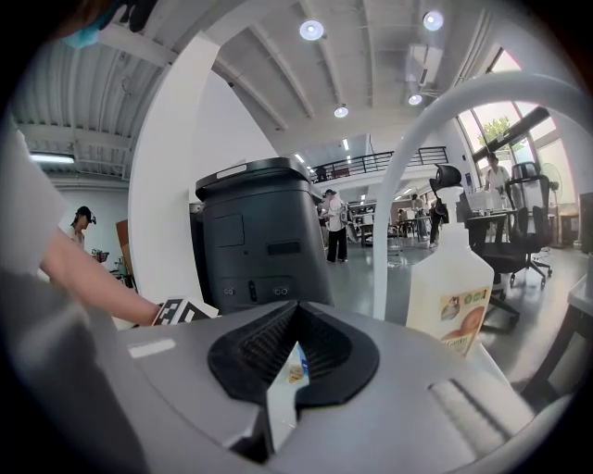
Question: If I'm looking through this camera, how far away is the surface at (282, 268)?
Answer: 49.7 cm

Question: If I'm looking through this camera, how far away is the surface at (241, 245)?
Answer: 51.5 cm

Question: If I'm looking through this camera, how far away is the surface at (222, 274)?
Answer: 53.8 cm

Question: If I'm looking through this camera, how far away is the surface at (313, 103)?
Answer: 427.4 cm

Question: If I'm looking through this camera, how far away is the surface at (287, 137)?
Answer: 544.2 cm

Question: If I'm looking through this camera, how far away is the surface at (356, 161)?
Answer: 533.2 cm

